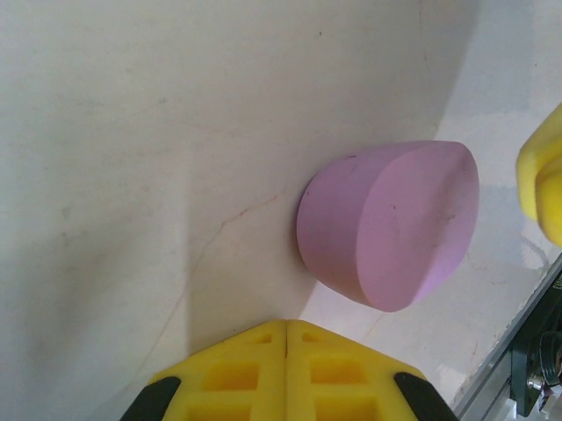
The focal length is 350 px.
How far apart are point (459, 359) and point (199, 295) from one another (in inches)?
6.38

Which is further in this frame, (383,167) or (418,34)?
(418,34)

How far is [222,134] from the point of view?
75mm

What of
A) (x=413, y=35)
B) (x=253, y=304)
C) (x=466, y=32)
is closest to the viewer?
(x=253, y=304)

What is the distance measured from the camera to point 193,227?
74mm

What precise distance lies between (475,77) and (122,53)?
14.2cm

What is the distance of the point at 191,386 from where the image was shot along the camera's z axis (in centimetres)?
6.1

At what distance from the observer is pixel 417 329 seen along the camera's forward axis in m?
0.144

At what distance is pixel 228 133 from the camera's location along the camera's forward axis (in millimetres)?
76

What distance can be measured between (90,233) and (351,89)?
0.076 meters

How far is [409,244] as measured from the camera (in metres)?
0.082

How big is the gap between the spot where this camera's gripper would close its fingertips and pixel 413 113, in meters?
0.085

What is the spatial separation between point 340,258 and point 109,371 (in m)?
0.052

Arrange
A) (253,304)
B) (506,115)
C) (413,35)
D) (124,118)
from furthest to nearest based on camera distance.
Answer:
(506,115), (413,35), (253,304), (124,118)

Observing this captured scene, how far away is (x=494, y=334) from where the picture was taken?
0.683 feet

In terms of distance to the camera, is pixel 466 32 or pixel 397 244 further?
pixel 466 32

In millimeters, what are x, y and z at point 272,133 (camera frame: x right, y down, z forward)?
(-2, -18, 83)

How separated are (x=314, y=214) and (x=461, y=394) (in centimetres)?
17.2

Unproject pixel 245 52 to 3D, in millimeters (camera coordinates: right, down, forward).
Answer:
(-8, -35, 76)

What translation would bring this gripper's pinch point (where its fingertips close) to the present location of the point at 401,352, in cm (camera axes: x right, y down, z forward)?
(4.7, 2.3, 4.5)

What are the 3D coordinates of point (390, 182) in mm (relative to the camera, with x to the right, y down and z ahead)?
(24, -6, 76)

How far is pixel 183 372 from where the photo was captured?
0.066 meters

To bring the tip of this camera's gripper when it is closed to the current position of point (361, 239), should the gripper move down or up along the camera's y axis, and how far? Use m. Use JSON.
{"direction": "up", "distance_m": 0.029}

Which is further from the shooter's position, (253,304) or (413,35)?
(413,35)

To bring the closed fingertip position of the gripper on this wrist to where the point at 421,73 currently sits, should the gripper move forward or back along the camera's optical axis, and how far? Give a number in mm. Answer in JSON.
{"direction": "forward", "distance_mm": 26}

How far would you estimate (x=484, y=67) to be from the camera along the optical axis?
0.148m

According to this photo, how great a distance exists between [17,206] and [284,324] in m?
0.062
